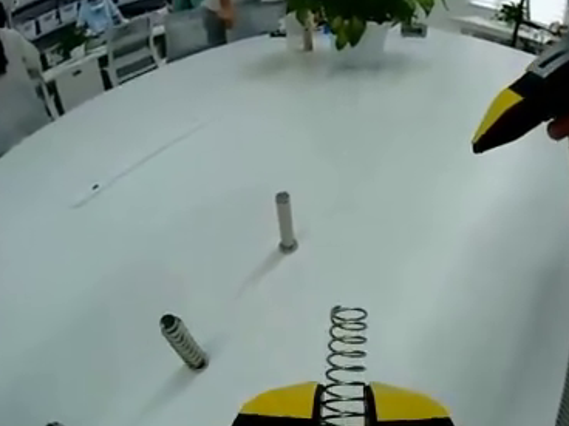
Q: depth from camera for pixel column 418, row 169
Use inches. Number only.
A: 15.0
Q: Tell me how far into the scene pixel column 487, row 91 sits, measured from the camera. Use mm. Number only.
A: 630
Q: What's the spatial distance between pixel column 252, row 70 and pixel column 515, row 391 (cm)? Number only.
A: 85.5
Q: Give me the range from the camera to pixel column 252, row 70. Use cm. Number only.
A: 80.6
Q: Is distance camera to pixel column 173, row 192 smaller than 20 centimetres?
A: no
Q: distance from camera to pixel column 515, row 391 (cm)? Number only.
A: 16.1
